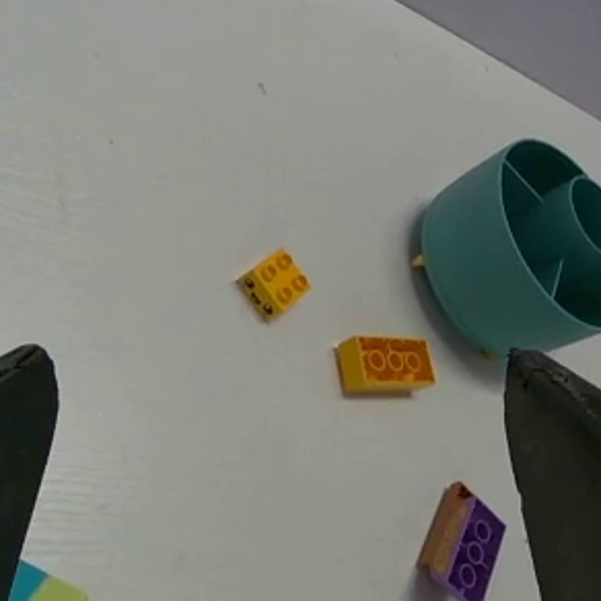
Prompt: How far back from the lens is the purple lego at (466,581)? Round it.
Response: About 48 cm

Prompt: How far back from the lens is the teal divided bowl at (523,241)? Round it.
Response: About 57 cm

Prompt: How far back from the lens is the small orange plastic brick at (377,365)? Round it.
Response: About 52 cm

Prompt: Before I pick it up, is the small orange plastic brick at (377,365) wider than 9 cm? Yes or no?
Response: No

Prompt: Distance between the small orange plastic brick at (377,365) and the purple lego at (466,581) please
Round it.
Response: About 14 cm

